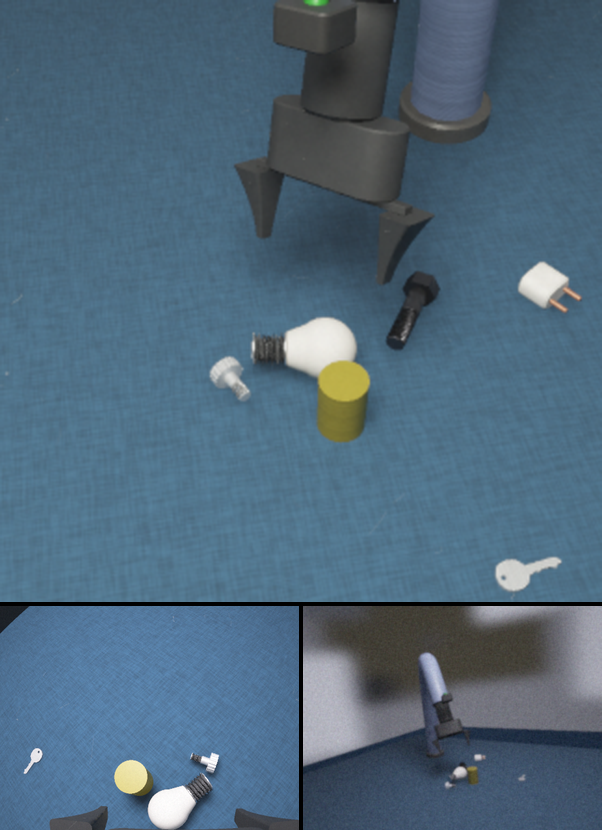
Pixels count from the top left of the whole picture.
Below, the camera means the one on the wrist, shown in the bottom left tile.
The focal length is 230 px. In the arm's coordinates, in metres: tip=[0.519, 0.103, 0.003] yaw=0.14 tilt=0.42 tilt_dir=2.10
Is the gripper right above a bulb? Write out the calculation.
Bulb: pixel (177, 803)
Going straight down, the gripper lands at: (176, 812)
Error right in the picture ≈ 0.000 m
Error up in the picture ≈ 0.010 m
Picture right, in the arm's axes = (cos(yaw), sin(yaw)) = (cos(0.14), sin(0.14)) = (0.990, 0.140)
Picture up, in the arm's axes = (-sin(yaw), cos(yaw)) = (-0.140, 0.990)
Move = error right × picture right + error up × picture up = 0.000 × (0.990, 0.140) + 0.010 × (-0.140, 0.990) = (-0.001, 0.010) m
New position = tip + move = (0.519, 0.103) + (-0.001, 0.010) = (0.518, 0.113) m
Distance to move = √((-0.001)² + 0.010²) = 0.010 m
Lined up (within 0.02 m)? 0.010 < 0.02, so yes
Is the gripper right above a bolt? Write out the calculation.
Bolt: pixel (207, 761)
Going straight down, the gripper lands at: (176, 812)
Error right in the picture ≈ 0.036 m
Error up in the picture ≈ 0.061 m
Picture right, in the arm's axes = (cos(yaw), sin(yaw)) = (cos(0.14), sin(0.14)) = (0.990, 0.140)
Picture up, in the arm's axes = (-sin(yaw), cos(yaw)) = (-0.140, 0.990)
Move = error right × picture right + error up × picture up = 0.036 × (0.990, 0.140) + 0.061 × (-0.140, 0.990) = (0.027, 0.065) m
New position = tip + move = (0.519, 0.103) + (0.027, 0.065) = (0.546, 0.168) m
Distance to move = √(0.027² + 0.065²) = 0.070 m
Lined up (within 0.02 m)? 0.070 ≥ 0.02, so no
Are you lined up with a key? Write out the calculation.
Key: pixel (34, 758)
Going straight down, the gripper lands at: (176, 812)
Error right in the picture ≈ -0.214 m
Error up in the picture ≈ 0.065 m
Picture right, in the arm's axes = (cos(yaw), sin(yaw)) = (cos(0.14), sin(0.14)) = (0.990, 0.140)
Picture up, in the arm's axes = (-sin(yaw), cos(yaw)) = (-0.140, 0.990)
Move = error right × picture right + error up × picture up = -0.214 × (0.990, 0.140) + 0.065 × (-0.140, 0.990) = (-0.221, 0.034) m
New position = tip + move = (0.519, 0.103) + (-0.221, 0.034) = (0.298, 0.137) m
Distance to move = √((-0.221)² + 0.034²) = 0.224 m
Lined up (within 0.02 m)? 0.224 ≥ 0.02, so no
